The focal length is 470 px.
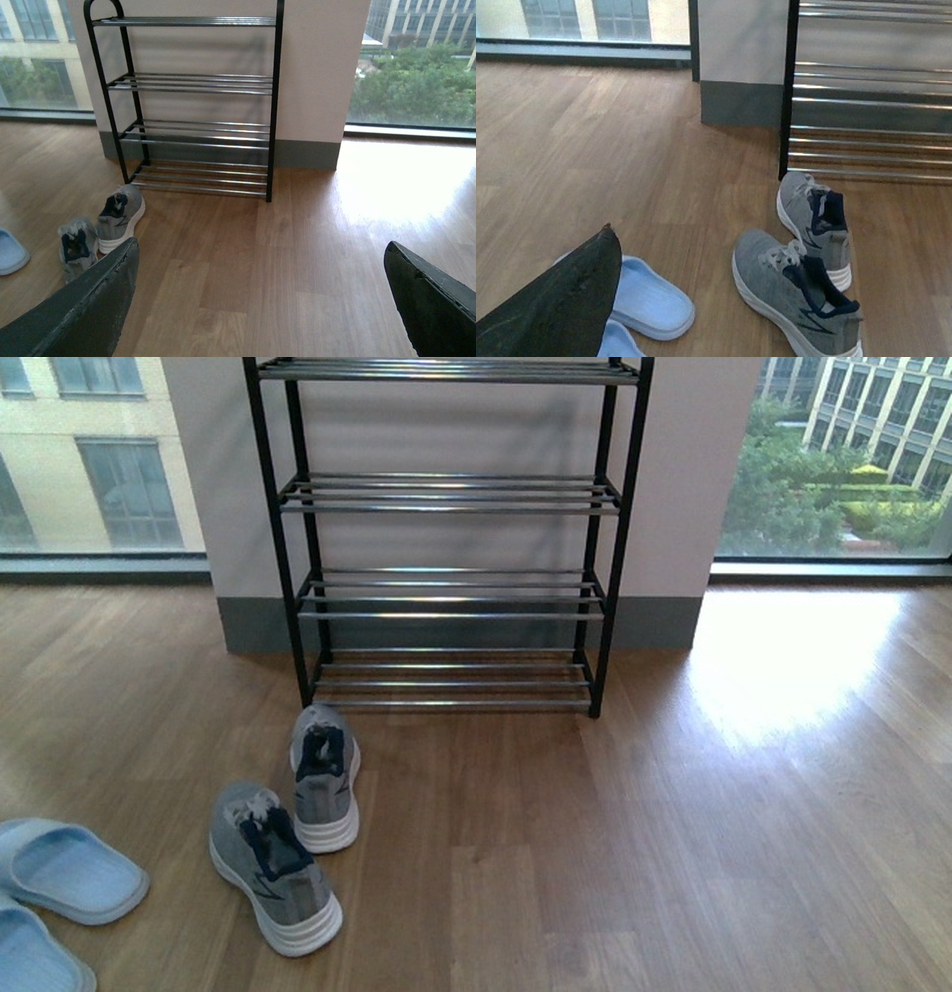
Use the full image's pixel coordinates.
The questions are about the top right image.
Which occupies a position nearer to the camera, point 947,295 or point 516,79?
point 947,295

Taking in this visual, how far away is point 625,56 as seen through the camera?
1.54 m

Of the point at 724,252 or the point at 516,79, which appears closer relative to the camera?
the point at 724,252

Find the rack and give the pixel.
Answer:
(915, 37)

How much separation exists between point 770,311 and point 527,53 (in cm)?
136.2

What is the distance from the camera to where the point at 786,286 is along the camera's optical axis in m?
0.64

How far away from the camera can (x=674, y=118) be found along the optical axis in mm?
1228

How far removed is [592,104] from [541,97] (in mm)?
169

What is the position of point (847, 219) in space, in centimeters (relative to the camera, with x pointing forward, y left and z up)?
(85.1, -24.8, -7.7)

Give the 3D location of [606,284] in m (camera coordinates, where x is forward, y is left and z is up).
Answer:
(0.096, 0.021, -0.021)

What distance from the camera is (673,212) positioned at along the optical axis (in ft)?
2.98

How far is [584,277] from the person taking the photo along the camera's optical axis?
8.7 cm

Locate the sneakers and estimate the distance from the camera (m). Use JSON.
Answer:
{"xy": [799, 298], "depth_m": 0.625}

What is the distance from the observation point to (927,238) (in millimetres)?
805

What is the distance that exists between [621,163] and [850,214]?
1.696ft

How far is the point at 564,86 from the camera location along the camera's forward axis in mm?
1445

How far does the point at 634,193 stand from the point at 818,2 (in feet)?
1.78

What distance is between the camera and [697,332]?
692mm

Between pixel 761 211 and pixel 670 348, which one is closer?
pixel 670 348
